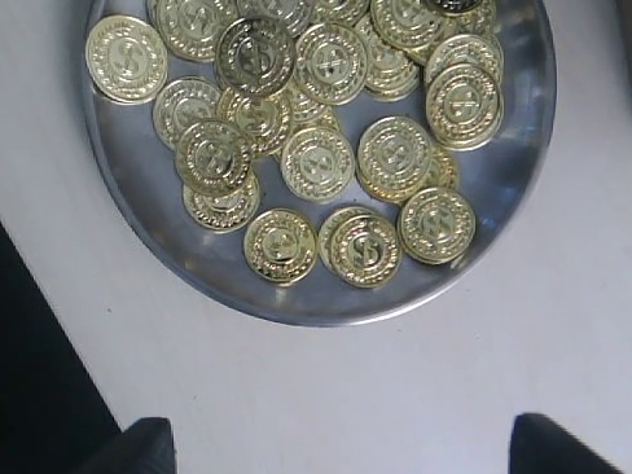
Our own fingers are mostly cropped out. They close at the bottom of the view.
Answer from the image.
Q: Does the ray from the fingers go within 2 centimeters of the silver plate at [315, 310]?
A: no
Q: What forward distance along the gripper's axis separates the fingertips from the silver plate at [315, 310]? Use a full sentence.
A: The fingertips would come level with the silver plate at [315, 310] after a forward move of 6.8 inches.
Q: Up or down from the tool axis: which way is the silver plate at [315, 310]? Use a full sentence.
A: To aim directly at the silver plate at [315, 310], the end effector must shift, in its own frame, down.
